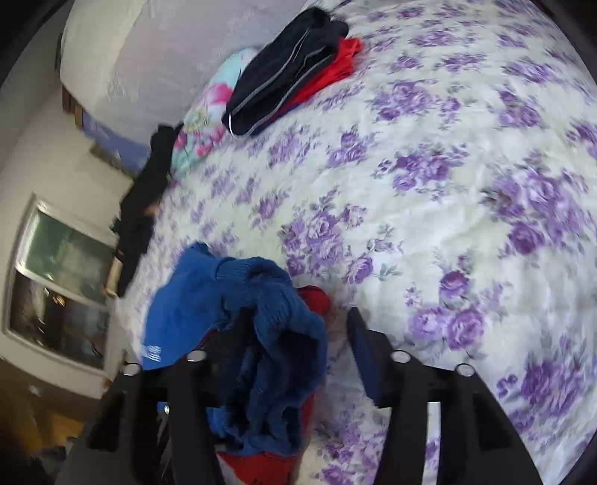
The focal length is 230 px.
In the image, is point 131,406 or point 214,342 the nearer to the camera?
point 131,406

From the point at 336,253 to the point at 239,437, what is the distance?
0.13 metres

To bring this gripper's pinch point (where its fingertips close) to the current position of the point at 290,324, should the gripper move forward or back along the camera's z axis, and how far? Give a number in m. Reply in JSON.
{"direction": "back", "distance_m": 0.029}

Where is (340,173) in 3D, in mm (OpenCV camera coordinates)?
(34, -67, 182)

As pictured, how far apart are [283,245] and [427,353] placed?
0.14 meters

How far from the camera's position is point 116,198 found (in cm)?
139.8

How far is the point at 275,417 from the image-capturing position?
0.09m

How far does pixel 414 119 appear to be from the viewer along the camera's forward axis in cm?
14.8

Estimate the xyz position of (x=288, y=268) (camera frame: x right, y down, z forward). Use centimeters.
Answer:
(-0.9, 1.1, 18.1)

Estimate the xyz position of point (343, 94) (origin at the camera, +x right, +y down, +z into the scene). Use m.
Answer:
(0.054, -0.195, 0.228)

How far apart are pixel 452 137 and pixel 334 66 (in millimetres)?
227

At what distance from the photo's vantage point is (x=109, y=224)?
4.486 feet

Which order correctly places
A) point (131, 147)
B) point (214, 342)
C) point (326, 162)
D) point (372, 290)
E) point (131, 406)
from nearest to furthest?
point (131, 406) < point (214, 342) < point (372, 290) < point (326, 162) < point (131, 147)

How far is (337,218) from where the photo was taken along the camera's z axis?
0.17 meters

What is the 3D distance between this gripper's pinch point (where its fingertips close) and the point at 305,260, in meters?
0.05

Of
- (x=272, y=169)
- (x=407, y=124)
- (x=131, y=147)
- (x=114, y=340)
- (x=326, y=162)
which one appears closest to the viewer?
(x=407, y=124)

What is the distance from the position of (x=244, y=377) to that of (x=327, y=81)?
0.36 meters

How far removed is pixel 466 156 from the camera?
0.11m

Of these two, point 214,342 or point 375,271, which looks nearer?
point 214,342

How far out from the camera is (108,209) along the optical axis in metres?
1.35

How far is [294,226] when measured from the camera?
7.66 inches

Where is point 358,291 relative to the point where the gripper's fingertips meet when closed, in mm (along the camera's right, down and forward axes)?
(33, -15, 1)

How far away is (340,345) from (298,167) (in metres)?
0.18

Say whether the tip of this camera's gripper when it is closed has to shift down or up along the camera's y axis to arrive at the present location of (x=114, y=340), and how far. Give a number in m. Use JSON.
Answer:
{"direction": "down", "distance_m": 0.679}

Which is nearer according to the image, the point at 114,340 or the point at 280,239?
the point at 280,239

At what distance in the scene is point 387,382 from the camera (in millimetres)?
65

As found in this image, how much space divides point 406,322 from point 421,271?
29 millimetres
